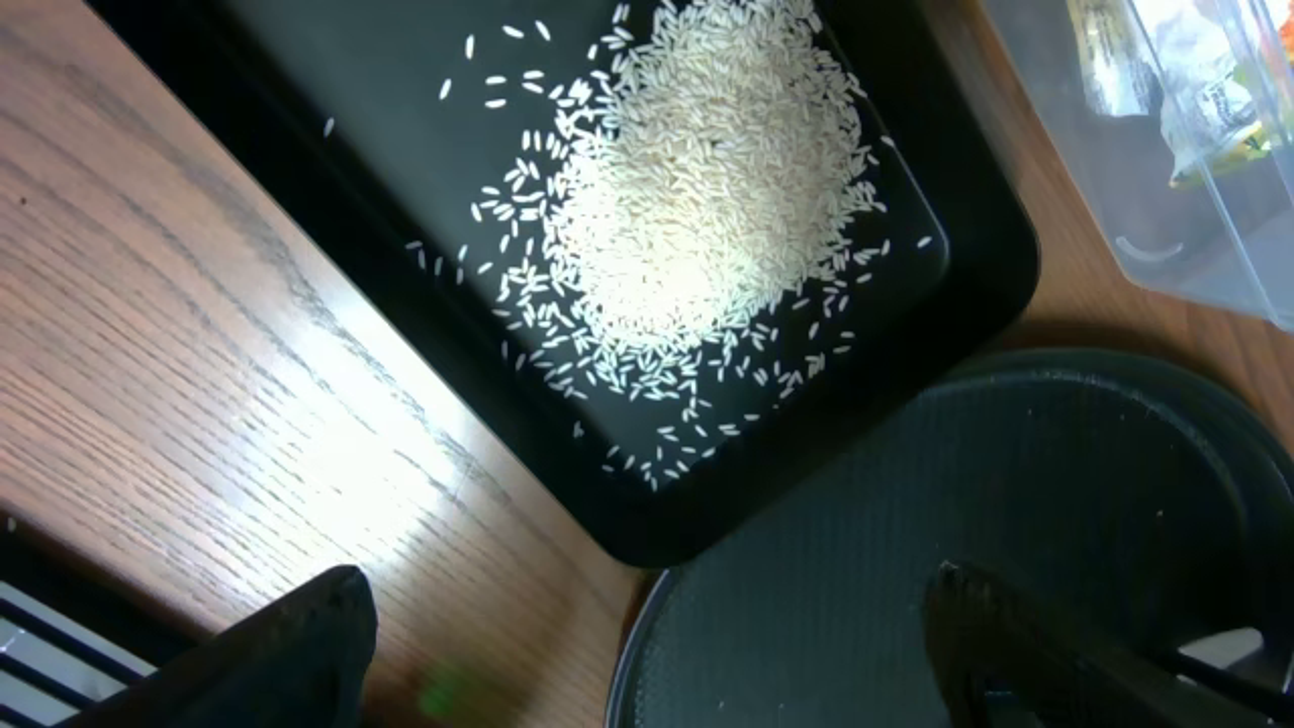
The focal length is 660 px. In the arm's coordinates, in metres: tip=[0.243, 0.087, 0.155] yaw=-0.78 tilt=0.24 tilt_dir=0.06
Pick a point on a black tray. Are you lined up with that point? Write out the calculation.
Black tray: at (263, 61)
Spot straight below the gripper: (583, 333)
Gap right in the image ≈ -0.102 m
Gap up in the image ≈ 0.095 m
Image right, in the arm's axes = (cos(yaw), sin(yaw)) = (cos(-0.78), sin(-0.78)) = (0.711, -0.703)
Image up, in the arm's axes = (-sin(yaw), cos(yaw)) = (0.703, 0.711)
Move = gap right × image right + gap up × image up = -0.102 × (0.711, -0.703) + 0.095 × (0.703, 0.711) = (-0.006, 0.139) m
Target = tip + move = (0.243, 0.087) + (-0.006, 0.139) = (0.237, 0.226) m
Length of the move = √((-0.006)² + 0.139²) = 0.139 m
Lined up (within 0.02 m)? 0.139 ≥ 0.02, so no
